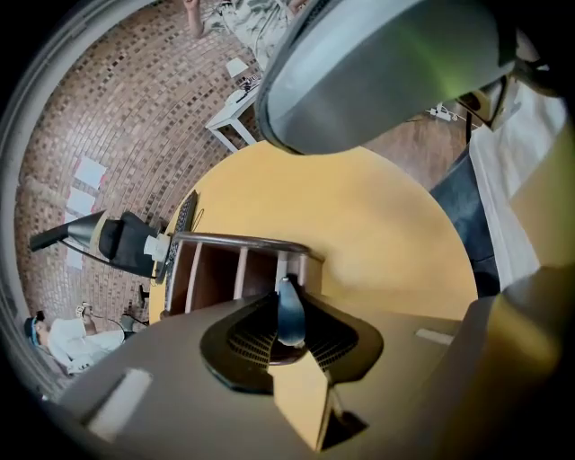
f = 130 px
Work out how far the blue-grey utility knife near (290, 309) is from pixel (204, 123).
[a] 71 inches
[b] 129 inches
a
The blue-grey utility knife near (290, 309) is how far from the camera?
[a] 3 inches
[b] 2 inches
a
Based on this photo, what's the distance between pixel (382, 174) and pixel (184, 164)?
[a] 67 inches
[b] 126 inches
a
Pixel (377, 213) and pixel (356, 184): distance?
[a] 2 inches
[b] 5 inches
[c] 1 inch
a
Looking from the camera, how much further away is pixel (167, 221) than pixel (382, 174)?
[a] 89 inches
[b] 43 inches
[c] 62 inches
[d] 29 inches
b
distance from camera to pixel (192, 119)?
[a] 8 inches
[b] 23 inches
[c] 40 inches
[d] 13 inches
c
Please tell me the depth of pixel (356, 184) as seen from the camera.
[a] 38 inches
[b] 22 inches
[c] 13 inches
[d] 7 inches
d
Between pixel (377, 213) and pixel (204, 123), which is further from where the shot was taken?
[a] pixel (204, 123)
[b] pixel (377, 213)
a
